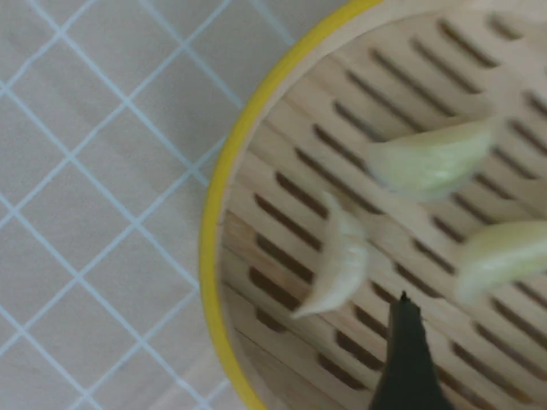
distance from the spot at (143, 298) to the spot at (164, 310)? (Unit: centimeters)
approximately 1.3 cm
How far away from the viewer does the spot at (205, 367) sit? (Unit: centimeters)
approximately 27.0 cm
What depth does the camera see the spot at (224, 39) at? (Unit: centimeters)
approximately 26.4 cm
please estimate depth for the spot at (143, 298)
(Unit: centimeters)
approximately 27.0 cm
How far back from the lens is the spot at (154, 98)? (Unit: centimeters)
approximately 26.7 cm
